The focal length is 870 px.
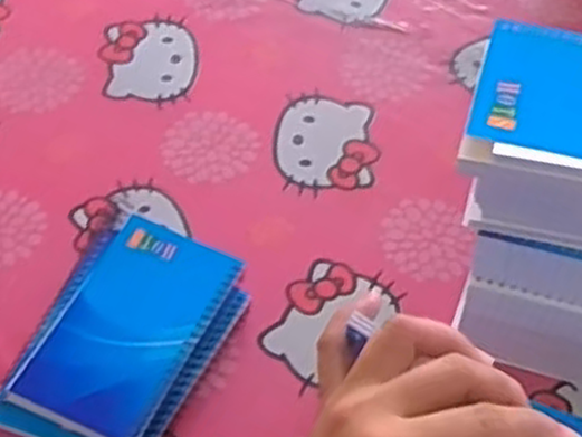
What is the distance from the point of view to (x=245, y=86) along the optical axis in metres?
0.655

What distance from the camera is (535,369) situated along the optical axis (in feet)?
1.697

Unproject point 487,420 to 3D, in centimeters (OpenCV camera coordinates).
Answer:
(7.1, 7.3, 30.9)

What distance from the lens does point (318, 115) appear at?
63.4cm

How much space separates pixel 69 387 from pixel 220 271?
0.110 meters

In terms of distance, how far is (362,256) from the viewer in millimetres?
570

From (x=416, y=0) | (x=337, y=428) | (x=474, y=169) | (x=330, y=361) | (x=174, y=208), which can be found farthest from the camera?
(x=416, y=0)

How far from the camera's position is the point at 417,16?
0.682 meters

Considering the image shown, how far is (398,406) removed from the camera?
12.46 inches

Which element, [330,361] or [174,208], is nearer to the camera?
[330,361]

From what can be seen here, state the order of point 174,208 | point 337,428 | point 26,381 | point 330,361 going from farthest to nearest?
point 174,208 → point 26,381 → point 330,361 → point 337,428

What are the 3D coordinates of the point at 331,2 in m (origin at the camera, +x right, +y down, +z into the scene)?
(0.033, -0.173, 0.699)

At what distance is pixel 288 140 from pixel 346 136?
0.042 metres

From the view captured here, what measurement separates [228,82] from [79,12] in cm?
14.1

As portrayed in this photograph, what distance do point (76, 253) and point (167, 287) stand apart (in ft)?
0.265

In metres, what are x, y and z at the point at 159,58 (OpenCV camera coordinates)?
(-0.100, -0.122, 0.677)

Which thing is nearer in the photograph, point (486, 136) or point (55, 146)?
point (486, 136)

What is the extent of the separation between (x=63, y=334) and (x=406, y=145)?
0.261 m

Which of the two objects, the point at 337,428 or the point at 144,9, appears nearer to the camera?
the point at 337,428

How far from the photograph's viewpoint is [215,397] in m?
0.524

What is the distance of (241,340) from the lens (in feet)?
1.772

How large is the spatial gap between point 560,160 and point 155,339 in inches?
10.29

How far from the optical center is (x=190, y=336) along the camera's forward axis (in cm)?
52.2
